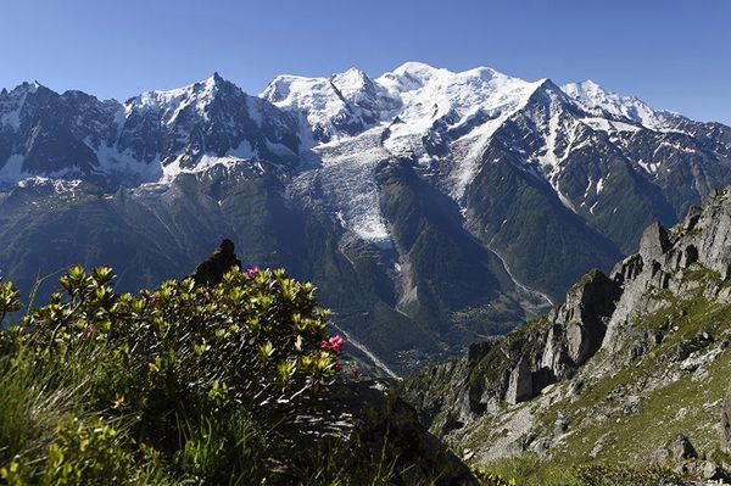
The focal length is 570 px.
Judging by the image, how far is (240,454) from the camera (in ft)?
17.5

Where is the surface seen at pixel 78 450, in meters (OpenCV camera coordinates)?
(-2.03, 1.46, 4.04)

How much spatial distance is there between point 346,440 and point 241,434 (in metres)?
1.75

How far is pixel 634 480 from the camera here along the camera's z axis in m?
15.7

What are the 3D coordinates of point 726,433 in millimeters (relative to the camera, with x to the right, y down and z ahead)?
(22474, 11824, 35562)

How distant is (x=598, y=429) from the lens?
77.7 metres

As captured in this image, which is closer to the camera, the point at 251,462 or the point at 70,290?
the point at 251,462

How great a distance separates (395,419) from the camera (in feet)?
25.1

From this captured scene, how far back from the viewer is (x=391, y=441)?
7.47 metres

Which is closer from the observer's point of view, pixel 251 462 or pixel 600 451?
pixel 251 462

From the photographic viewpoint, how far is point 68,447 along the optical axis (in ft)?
13.1

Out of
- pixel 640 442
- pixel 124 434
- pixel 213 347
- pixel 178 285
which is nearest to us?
pixel 124 434

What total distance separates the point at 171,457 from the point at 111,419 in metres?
0.73

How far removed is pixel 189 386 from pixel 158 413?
399 mm

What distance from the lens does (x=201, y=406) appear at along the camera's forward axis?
227 inches

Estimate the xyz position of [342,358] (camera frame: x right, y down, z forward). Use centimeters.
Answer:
(-32, 167, 824)

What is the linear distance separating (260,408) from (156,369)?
1.29 metres

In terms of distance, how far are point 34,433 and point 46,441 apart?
0.39 ft

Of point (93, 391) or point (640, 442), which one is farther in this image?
point (640, 442)

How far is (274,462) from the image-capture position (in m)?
6.28

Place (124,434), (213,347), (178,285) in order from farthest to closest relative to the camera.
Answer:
(178,285) → (213,347) → (124,434)

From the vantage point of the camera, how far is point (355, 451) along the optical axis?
6828 millimetres

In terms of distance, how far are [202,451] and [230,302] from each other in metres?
2.96
